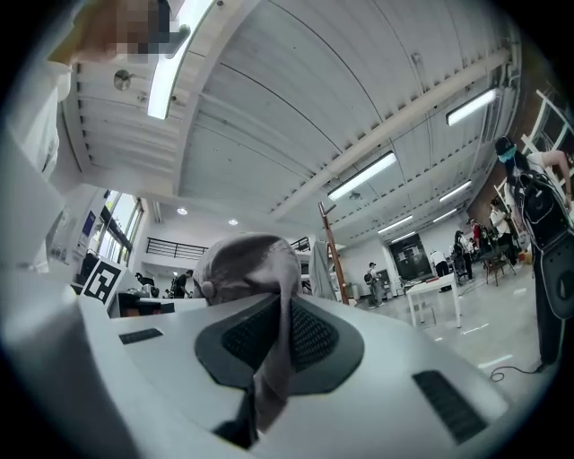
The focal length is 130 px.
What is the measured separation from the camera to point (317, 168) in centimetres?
212.5

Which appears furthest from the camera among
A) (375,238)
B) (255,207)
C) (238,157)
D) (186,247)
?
(186,247)

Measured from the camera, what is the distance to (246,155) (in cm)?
176.9

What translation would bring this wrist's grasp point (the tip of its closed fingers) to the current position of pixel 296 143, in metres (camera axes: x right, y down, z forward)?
(0.140, -1.178, 1.593)

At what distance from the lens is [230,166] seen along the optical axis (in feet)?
6.182

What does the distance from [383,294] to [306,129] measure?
21.225 ft

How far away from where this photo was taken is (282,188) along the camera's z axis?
2.486 meters

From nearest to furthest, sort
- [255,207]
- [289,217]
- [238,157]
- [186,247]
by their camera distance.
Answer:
[238,157]
[255,207]
[289,217]
[186,247]

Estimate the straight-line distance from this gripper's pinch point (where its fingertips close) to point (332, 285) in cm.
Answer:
71.1

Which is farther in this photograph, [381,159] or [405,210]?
[405,210]

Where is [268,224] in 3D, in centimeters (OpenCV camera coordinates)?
(-43.4, -2.4, 321.5)

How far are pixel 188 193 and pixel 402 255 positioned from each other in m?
7.982

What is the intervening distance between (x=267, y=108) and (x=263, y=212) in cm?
214.9

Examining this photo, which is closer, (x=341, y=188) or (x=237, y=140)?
(x=237, y=140)

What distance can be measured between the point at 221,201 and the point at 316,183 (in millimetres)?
1863

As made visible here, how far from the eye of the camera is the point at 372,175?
1.804m

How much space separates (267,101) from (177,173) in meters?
1.532

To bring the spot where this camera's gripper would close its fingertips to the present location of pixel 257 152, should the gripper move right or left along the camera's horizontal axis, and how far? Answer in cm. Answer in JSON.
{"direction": "left", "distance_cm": 39.9}

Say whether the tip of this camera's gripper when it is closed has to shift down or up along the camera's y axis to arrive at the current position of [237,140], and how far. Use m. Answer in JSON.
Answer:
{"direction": "up", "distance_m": 1.162}

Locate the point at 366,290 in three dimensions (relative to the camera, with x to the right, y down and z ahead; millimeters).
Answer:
(3541, 2913, 5186)

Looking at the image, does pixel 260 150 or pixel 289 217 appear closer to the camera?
pixel 260 150

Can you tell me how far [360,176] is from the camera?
1825 mm

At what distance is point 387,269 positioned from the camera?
4.720m

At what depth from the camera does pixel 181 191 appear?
200.5cm

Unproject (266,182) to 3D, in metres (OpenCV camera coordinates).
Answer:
(-0.348, -0.755, 2.294)

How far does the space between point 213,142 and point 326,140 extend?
1529 millimetres

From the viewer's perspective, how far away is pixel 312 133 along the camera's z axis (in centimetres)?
156.9
